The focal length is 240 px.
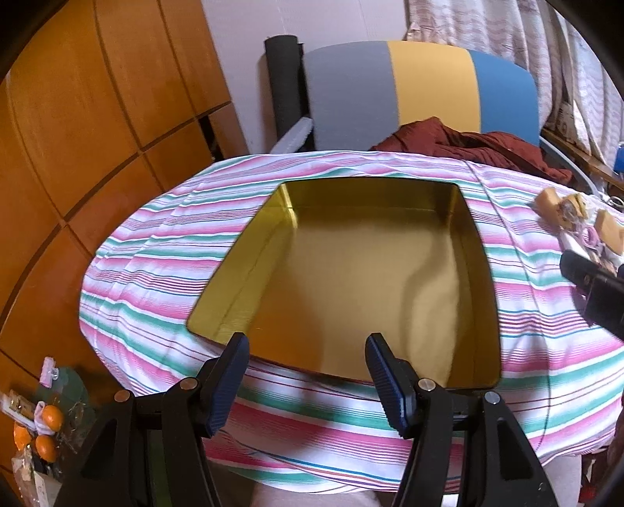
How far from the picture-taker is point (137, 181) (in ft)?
1.99

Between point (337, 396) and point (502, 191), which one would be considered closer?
point (337, 396)

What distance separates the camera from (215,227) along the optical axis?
39.7 centimetres

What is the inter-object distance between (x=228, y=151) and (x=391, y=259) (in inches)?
45.12

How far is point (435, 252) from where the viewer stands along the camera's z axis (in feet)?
0.85

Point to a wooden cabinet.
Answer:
[77,136]

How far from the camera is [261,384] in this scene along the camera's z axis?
0.657ft

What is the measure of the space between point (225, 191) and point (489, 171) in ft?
1.94

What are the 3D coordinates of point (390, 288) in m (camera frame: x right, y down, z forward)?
(0.090, 0.017, 0.243)

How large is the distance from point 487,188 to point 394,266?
28.4cm

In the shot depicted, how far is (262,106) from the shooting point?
1.10 meters

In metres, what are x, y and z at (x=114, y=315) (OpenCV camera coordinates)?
(-0.316, 0.071, 0.297)

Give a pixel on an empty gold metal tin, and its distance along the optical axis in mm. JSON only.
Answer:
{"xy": [350, 273], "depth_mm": 268}

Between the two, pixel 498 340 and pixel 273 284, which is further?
pixel 273 284

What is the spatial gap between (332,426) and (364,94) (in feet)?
3.47

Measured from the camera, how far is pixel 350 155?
1.566ft

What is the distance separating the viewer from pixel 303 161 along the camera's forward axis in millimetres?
477

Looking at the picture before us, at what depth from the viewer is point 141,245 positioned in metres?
0.43

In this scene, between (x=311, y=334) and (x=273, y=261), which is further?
(x=273, y=261)
